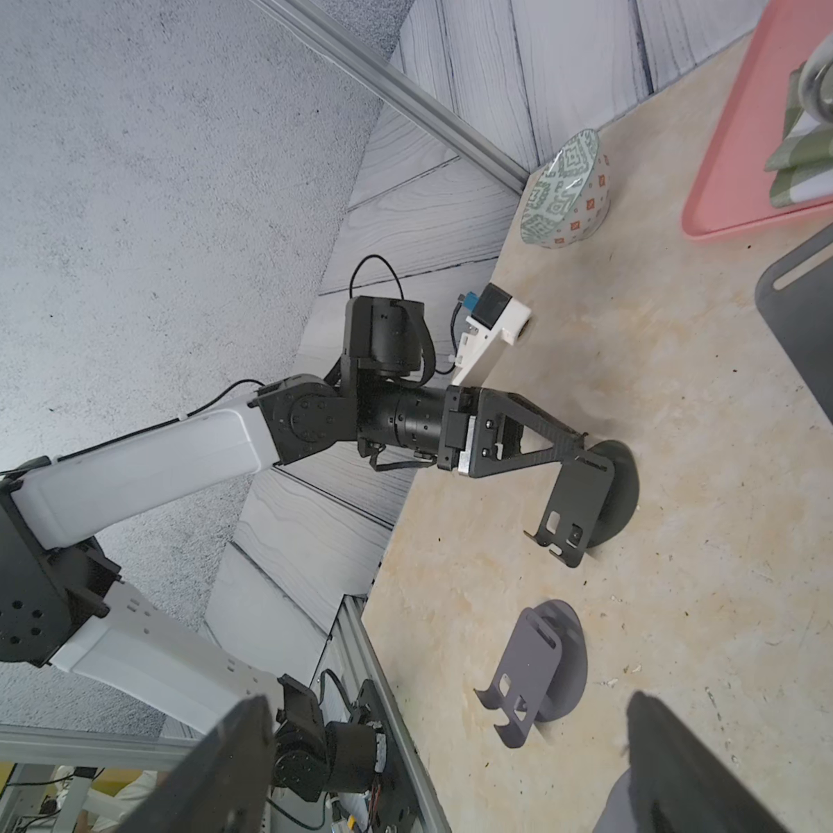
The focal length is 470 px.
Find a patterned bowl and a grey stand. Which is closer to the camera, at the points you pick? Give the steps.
Patterned bowl: at (564, 215), depth ≈ 46.3 cm
Grey stand: at (545, 661), depth ≈ 34.4 cm
Comparison: 34.4 < 46.3
Answer: grey stand
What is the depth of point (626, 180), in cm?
47.9
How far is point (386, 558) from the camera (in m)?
0.70
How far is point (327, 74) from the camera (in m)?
0.65
